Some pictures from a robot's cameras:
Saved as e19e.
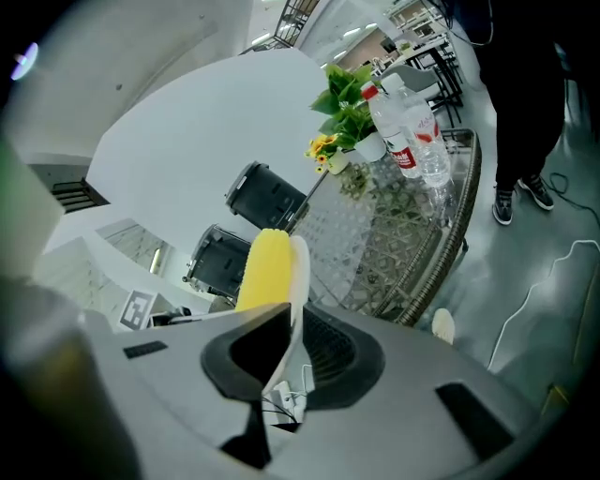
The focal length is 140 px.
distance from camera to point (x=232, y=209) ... 51.6 inches.
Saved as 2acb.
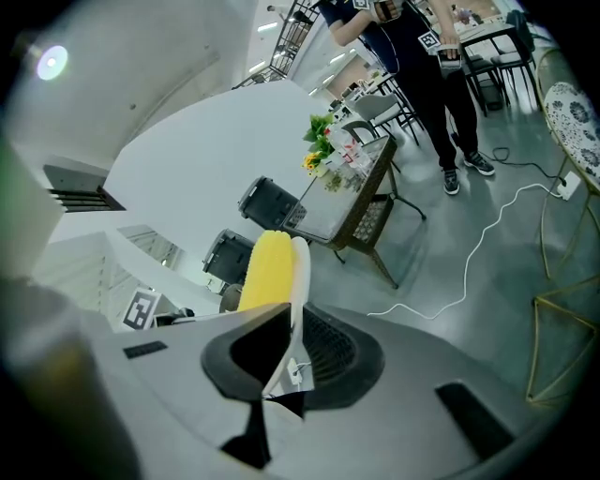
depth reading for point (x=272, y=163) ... 80.6 inches.
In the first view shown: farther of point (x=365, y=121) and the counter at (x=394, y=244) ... Point (x=365, y=121).
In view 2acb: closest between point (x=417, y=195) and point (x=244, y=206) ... Point (x=417, y=195).
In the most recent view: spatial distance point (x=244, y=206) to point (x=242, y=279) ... 34.7 inches.
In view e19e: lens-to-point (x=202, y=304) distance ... 50.0 inches.
